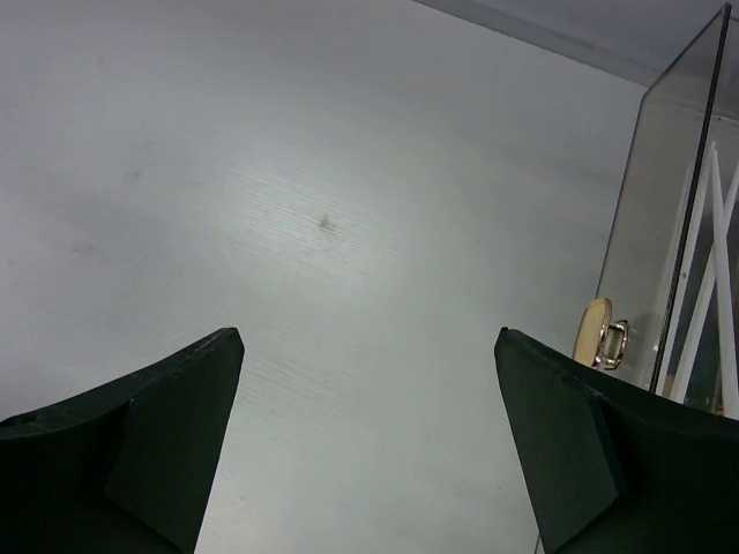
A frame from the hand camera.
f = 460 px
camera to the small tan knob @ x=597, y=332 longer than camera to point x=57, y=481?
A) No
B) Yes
B
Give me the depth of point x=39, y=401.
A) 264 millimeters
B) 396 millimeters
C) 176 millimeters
B
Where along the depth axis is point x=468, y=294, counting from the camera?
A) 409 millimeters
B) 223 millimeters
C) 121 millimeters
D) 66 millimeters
A
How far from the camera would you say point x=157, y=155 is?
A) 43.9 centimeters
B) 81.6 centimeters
A
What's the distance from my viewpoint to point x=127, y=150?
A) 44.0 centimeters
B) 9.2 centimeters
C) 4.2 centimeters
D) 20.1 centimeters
A
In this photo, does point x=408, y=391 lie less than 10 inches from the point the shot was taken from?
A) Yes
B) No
B
